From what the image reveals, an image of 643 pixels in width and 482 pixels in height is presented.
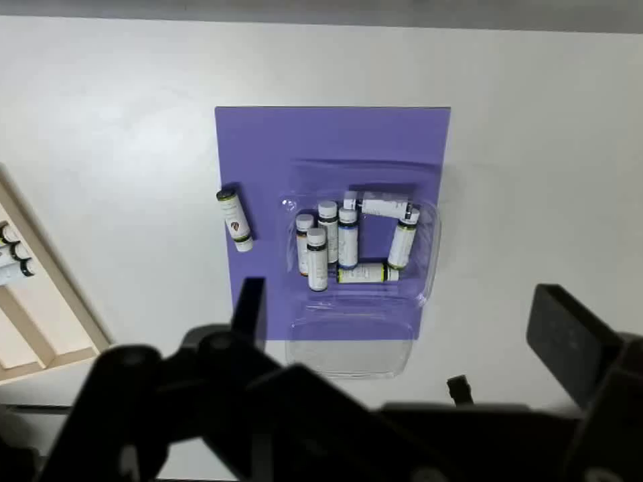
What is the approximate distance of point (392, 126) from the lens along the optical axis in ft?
1.825

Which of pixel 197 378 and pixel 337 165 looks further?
pixel 337 165

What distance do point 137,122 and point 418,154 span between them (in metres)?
0.321

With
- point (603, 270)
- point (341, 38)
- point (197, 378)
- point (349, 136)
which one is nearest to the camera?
point (197, 378)

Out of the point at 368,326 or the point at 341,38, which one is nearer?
the point at 341,38

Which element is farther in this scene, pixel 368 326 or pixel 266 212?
pixel 368 326

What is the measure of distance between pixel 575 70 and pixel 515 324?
0.345m

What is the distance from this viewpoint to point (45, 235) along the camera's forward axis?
0.613m

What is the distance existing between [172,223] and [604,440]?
1.903 ft

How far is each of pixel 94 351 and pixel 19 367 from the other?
0.123 meters

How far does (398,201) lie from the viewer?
559 mm

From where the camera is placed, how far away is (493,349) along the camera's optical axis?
0.726 meters

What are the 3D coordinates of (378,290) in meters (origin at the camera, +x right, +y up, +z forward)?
(0.075, -0.066, 0.658)

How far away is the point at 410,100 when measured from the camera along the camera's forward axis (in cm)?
54.3

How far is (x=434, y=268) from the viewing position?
0.651 metres

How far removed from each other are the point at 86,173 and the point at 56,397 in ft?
1.272

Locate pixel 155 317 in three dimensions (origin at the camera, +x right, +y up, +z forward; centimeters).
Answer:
(-23.1, -10.7, 67.8)

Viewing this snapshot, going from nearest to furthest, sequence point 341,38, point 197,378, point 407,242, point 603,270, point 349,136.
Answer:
point 197,378
point 341,38
point 349,136
point 407,242
point 603,270

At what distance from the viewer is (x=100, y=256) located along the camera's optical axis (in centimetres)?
62.9

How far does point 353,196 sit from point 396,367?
0.977 ft

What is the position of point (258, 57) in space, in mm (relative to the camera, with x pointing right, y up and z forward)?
(-66, 194, 516)

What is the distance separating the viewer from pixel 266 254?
2.069 ft

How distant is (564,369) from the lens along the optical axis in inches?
5.58
